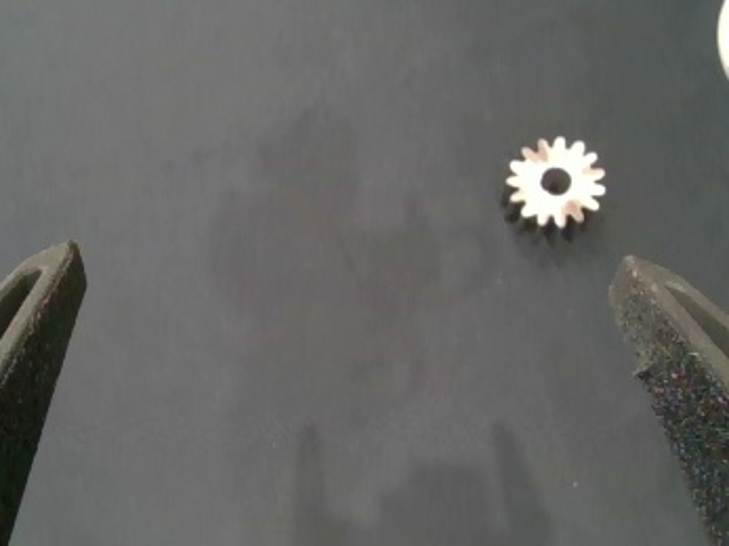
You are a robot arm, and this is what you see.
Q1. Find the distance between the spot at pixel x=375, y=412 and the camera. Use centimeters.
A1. Roughly 38.6 centimeters.

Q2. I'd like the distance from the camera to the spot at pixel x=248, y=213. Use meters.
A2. Roughly 0.419 meters.

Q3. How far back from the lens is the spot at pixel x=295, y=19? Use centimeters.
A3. Roughly 44.8 centimeters.

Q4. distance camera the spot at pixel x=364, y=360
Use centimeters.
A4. Roughly 39.3 centimeters.

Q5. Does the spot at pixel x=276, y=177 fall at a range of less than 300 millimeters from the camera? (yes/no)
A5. No.

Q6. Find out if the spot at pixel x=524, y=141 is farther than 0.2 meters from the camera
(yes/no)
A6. Yes.

